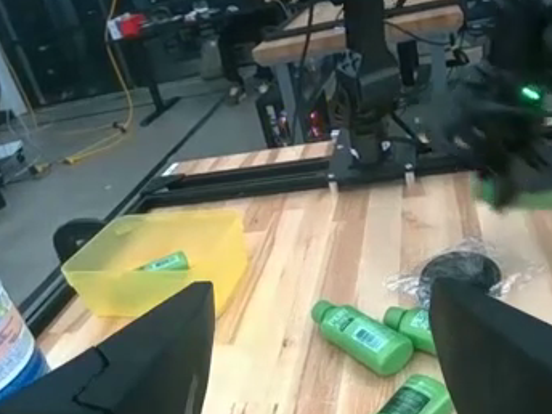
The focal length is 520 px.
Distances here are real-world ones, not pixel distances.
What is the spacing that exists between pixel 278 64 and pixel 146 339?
2075 mm

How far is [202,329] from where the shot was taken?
3.63 inches

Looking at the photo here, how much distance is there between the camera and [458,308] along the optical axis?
0.092m

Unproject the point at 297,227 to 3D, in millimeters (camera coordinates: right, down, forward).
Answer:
(29, 26, 684)

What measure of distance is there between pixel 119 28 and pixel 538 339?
4962 millimetres

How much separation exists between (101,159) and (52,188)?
47.5 centimetres

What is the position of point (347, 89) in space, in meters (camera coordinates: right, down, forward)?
(0.094, -0.155, 0.683)

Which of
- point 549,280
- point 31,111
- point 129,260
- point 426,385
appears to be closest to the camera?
point 426,385

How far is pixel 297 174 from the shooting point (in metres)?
0.812

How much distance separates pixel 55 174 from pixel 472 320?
4.459 meters

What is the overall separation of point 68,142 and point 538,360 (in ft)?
16.472

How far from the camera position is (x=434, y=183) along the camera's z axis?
2.299 ft

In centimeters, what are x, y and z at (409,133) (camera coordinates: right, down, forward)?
(19.3, -10.5, 74.7)

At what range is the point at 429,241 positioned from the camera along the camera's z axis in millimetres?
581

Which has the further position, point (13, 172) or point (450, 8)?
point (13, 172)

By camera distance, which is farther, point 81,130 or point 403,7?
point 81,130

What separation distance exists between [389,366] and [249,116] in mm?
3674

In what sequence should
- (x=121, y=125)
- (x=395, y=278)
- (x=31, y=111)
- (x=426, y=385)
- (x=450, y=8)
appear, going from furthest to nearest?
(x=31, y=111) > (x=121, y=125) > (x=450, y=8) > (x=395, y=278) > (x=426, y=385)

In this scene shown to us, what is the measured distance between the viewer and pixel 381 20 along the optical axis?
0.632m

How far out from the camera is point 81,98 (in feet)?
16.825

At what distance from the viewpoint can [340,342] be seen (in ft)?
1.467

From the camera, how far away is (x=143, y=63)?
489.0 cm

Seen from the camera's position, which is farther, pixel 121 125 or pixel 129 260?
pixel 121 125
